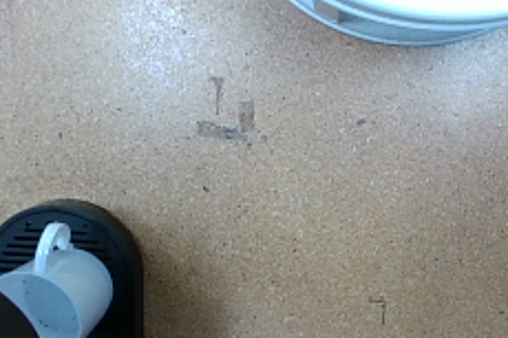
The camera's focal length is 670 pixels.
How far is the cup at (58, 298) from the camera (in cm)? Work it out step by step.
True span ≈ 6.4 cm
Edges: (24, 263), (89, 330)
Span in pixels = √((89 - 24)² + (330 - 263)²) = 93 px
Distance from the camera = focal length × true span / span in pixels = 670 × 6.4 / 93 = 46.1 cm
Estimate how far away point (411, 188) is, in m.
0.54
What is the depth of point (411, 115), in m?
0.53
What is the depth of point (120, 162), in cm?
53.7
